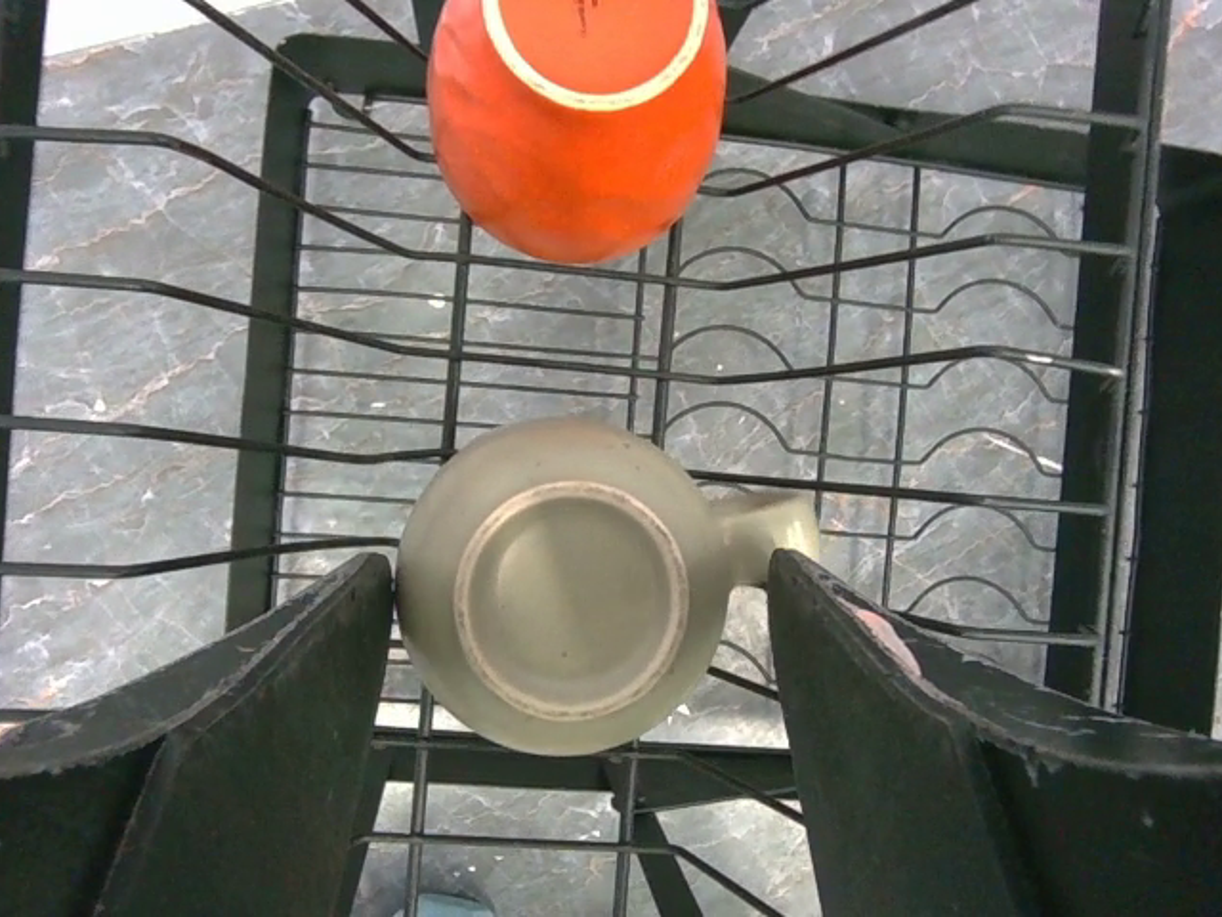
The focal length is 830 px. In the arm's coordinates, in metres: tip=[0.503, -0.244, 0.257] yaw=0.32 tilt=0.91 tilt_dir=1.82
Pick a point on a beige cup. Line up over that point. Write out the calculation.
Beige cup: pixel (577, 562)
Where the gripper would land: (577, 564)
Error right in the image ≈ -0.001 m
Error up in the image ≈ 0.003 m
Image right, in the arm's axes = (cos(yaw), sin(yaw)) = (cos(0.32), sin(0.32)) = (0.949, 0.315)
Image up, in the arm's axes = (-sin(yaw), cos(yaw)) = (-0.315, 0.949)
Move = error right · image right + error up · image up = -0.001 · (0.949, 0.315) + 0.003 · (-0.315, 0.949) = (-0.002, 0.003) m
Goal = tip + move = (0.503, -0.244) + (-0.002, 0.003) = (0.501, -0.241) m
Length of the move = √((-0.002)² + 0.003²) = 0.004 m
Lined up before moving (within 0.02 m)? 0.004 < 0.02, so yes
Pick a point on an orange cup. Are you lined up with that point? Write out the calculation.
Orange cup: pixel (577, 85)
Where the gripper would land: (577, 564)
Error right in the image ≈ -0.001 m
Error up in the image ≈ 0.080 m
Image right, in the arm's axes = (cos(yaw), sin(yaw)) = (cos(0.32), sin(0.32)) = (0.949, 0.315)
Image up, in the arm's axes = (-sin(yaw), cos(yaw)) = (-0.315, 0.949)
Move = error right · image right + error up · image up = -0.001 · (0.949, 0.315) + 0.080 · (-0.315, 0.949) = (-0.026, 0.076) m
Goal = tip + move = (0.503, -0.244) + (-0.026, 0.076) = (0.477, -0.168) m
Length of the move = √((-0.026)² + 0.076²) = 0.080 m
Lined up (within 0.02 m)? 0.080 ≥ 0.02, so no
